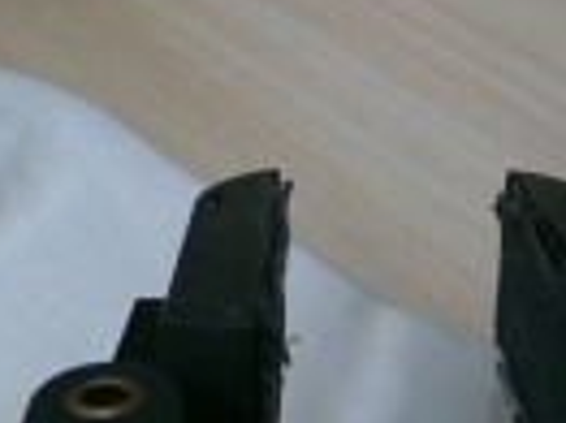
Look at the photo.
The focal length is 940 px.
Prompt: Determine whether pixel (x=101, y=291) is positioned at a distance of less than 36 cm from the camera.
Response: Yes

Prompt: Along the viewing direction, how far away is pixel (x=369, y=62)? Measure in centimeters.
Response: 18.8 cm, roughly.

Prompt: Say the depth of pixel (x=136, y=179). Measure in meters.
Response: Estimated at 0.181 m.

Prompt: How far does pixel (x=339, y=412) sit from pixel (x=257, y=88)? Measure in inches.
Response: I get 2.8 in.

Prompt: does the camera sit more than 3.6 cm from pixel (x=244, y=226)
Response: Yes

